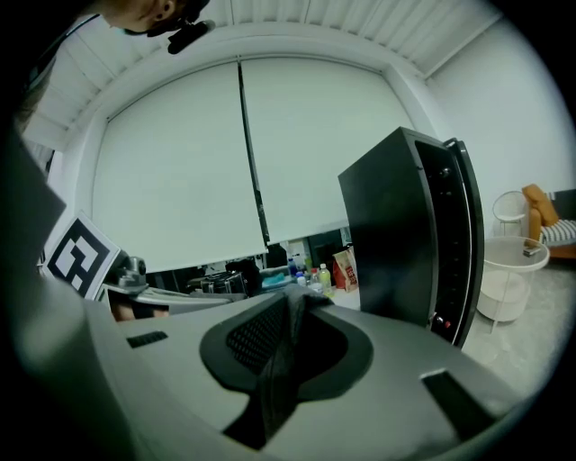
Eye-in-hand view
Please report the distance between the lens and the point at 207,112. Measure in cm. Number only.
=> 71.8
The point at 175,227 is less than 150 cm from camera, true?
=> yes
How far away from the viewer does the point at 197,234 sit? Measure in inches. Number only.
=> 28.2
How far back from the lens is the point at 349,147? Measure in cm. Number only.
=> 82.9
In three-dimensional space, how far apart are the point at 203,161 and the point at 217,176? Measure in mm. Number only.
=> 152
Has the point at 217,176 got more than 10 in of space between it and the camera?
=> yes
